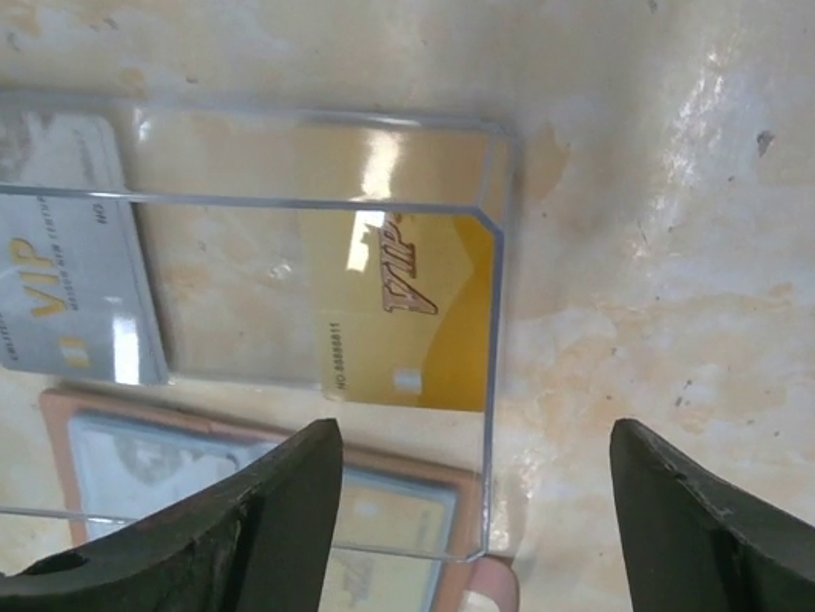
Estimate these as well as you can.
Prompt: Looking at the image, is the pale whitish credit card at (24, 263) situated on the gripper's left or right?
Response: Left.

